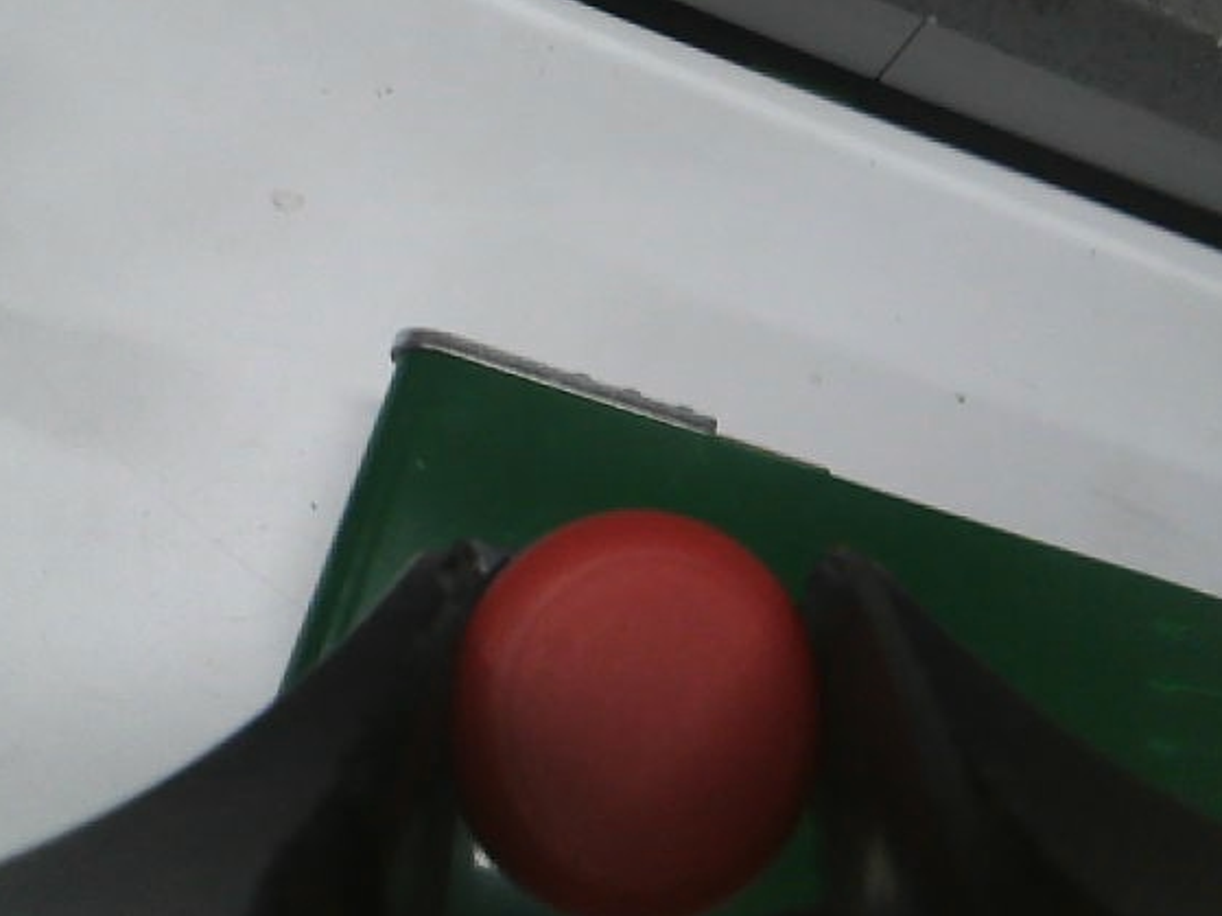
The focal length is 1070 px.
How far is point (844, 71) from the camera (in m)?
0.410
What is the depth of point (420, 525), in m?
0.238
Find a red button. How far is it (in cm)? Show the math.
Position in the image: (632, 724)
Edges: (455, 718), (816, 718)
Size in the image = 816 - 455 = 361 px
Physical size ~ 3.5 cm
Depth = focal length * physical size / size in the image = 1070 * 3.5 / 361 = 10.4 cm
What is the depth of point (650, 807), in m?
0.099
